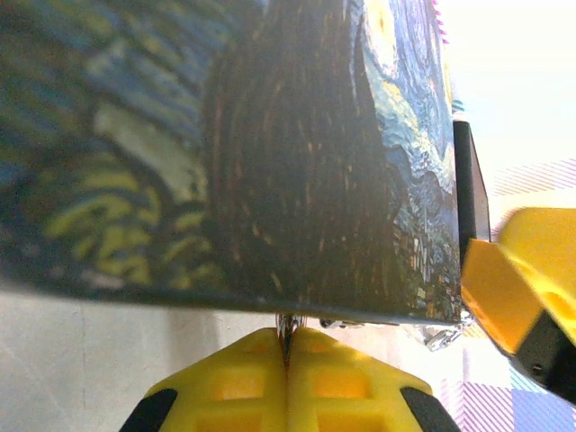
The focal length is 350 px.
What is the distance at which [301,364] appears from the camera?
0.07 m

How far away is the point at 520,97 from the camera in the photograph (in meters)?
0.47

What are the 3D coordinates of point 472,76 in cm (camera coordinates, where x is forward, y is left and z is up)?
(45.6, -24.8, 18.3)

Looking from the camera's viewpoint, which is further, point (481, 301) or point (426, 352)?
point (426, 352)

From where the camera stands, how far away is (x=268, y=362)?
0.07 m

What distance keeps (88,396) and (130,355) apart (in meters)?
0.01

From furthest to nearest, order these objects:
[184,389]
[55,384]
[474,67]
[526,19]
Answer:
[474,67]
[526,19]
[55,384]
[184,389]

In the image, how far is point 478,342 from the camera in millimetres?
722

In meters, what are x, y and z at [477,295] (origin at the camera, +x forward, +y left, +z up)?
(0.192, -0.107, -0.043)

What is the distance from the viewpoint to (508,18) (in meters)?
0.39

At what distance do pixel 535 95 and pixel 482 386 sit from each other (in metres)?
0.54

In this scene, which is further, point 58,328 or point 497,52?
point 497,52

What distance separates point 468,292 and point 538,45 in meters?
0.37

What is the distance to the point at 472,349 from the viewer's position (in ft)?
2.36

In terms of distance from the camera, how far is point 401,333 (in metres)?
0.34

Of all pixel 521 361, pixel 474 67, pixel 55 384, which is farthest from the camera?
pixel 474 67

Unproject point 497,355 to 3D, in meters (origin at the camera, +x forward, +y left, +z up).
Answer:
(0.695, -0.426, -0.276)

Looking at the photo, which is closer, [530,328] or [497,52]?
[530,328]

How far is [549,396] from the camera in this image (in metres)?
0.63

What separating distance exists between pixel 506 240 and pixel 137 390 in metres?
0.13

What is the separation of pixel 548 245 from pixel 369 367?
8.3 centimetres

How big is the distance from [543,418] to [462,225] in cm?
54.2

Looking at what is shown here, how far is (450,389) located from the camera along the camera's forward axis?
21.06 inches
